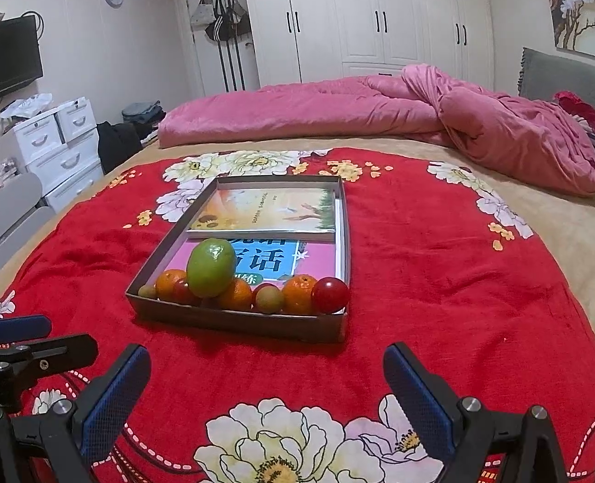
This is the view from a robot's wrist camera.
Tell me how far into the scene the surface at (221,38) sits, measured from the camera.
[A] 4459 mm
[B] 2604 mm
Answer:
B
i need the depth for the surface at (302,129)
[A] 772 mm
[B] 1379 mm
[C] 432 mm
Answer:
A
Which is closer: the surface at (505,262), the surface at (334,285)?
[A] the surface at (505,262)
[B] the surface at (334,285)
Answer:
B
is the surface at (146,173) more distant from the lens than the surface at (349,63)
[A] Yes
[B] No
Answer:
B
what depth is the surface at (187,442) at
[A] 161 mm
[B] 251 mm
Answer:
A
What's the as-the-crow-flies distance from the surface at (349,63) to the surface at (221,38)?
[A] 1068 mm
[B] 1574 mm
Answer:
B
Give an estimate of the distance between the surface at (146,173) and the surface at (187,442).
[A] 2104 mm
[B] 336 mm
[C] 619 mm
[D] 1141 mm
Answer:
C
